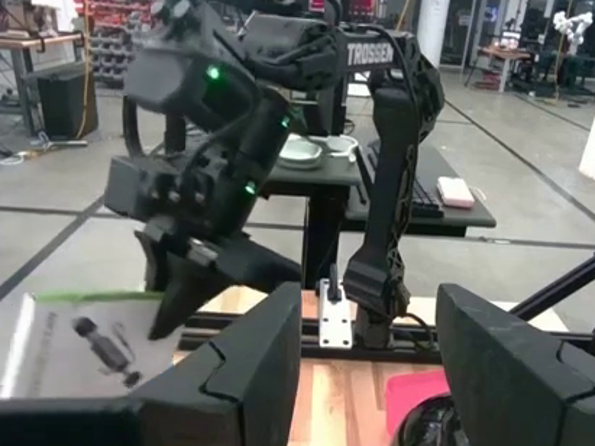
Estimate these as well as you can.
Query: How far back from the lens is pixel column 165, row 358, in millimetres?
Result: 358 mm
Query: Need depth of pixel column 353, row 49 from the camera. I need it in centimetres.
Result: 44 cm
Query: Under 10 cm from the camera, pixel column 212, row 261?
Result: no
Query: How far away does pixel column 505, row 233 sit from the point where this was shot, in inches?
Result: 114 in
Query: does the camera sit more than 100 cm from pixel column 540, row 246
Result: yes
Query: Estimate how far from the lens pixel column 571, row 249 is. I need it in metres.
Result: 2.74 m
